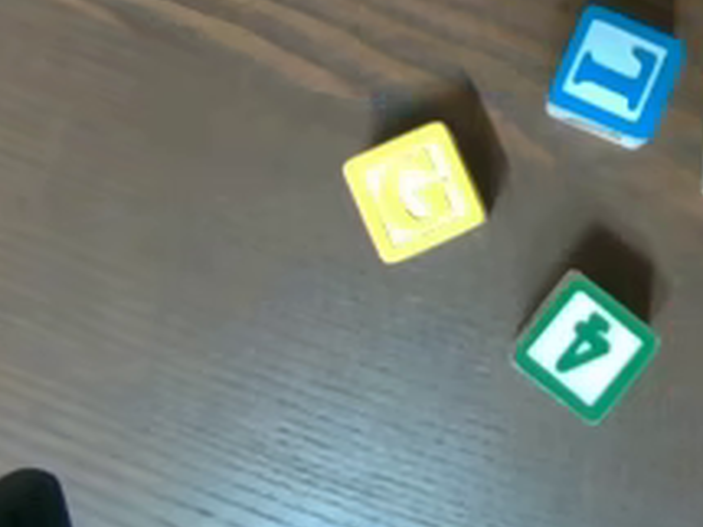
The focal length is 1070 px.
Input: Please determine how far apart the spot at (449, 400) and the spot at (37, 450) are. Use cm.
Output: 12.0 centimeters
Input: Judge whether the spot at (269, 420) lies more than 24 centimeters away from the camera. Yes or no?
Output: yes
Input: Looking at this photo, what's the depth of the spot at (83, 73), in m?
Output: 0.335 meters
